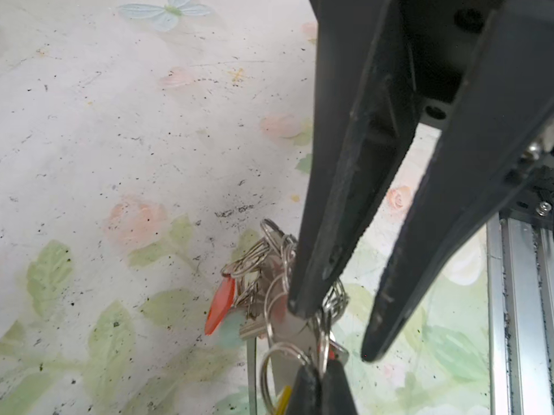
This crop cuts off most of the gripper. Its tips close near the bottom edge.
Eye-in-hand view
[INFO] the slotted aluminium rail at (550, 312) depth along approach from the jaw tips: 0.16 m
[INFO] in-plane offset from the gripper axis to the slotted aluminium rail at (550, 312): right by 0.18 m and down by 0.14 m
